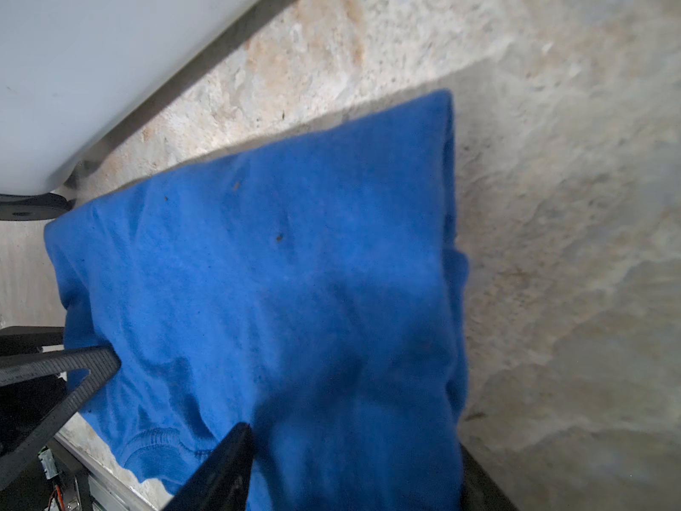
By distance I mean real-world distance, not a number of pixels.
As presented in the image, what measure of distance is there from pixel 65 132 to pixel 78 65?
49 mm

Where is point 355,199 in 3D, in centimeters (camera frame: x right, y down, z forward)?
(0.4, -1.5, 8.9)

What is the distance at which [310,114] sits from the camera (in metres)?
0.110

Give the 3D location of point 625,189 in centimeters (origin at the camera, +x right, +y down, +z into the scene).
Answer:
(6.4, -1.4, 6.8)

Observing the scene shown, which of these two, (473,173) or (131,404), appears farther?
(131,404)

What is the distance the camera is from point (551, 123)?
0.074m

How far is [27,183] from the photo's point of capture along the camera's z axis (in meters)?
0.161

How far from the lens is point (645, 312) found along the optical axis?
0.067 m

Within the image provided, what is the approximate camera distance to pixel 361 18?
0.098 meters

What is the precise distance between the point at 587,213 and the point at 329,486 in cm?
10.0

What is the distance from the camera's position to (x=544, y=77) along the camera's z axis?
7.4 cm

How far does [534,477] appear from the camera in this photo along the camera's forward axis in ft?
0.261

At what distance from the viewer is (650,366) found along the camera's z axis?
2.63 inches

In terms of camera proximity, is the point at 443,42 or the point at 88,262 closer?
the point at 443,42

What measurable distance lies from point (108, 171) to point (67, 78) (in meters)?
0.116

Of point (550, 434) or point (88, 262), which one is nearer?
point (550, 434)

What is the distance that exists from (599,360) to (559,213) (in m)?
0.036

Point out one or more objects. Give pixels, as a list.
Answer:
- folded blue cloth [270, 288]
